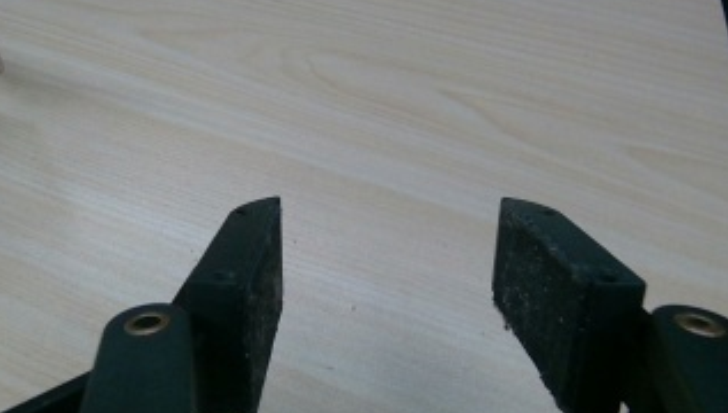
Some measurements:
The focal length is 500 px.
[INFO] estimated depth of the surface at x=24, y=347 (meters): 0.15
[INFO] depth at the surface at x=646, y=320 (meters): 0.07
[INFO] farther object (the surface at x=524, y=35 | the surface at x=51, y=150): surface at x=524, y=35
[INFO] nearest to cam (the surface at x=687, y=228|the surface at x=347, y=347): surface at x=347, y=347
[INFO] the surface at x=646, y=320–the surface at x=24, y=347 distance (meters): 0.17
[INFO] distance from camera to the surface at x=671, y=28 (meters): 0.30
